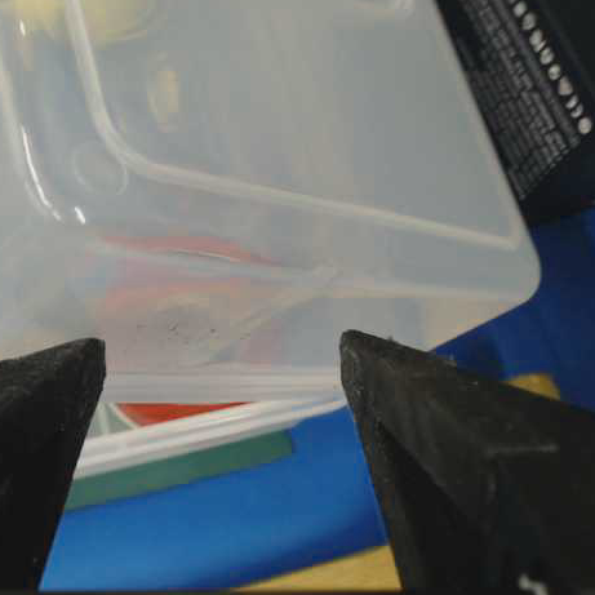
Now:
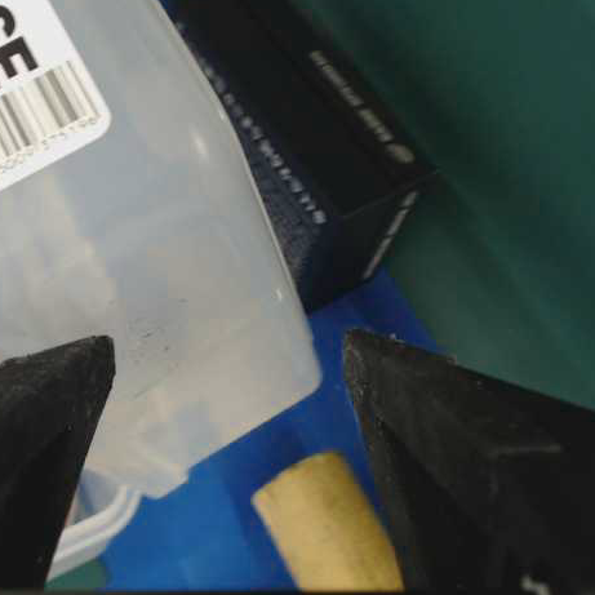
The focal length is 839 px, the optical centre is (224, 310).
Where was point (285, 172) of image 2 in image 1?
[555, 70]
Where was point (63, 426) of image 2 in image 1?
on the gripper
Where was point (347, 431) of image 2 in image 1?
[549, 356]
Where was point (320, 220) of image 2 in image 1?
[585, 129]
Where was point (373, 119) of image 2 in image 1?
out of view
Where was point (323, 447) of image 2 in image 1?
[521, 366]
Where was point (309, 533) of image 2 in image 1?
hidden
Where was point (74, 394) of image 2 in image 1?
on the gripper
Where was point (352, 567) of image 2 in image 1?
hidden
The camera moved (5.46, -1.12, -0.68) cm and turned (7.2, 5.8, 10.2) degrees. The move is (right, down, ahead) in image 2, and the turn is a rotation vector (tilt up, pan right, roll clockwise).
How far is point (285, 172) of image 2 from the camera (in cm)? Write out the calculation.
Match in image 1: (555, 70)
Lens distortion: small
Corrected for the turn = (555, 70) rotated by (-7.2, -5.8, -10.2) degrees = (417, 142)
Shift in x = 417 - 285 = 132 px
Pixels from centre = 417 - 224 = 193 px
Depth = (focal length * move right - pixels from centre * move ahead) / shift = (839 * 5.46 - 193 * (-0.68)) / 132 = (4580.94 - (-131.24)) / 132 = 4712.18 / 132 = 35.7 cm
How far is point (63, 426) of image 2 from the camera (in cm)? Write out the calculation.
Match in image 1: it moves with the camera, so can't triangulate
Depth by eye: about 13.0 cm
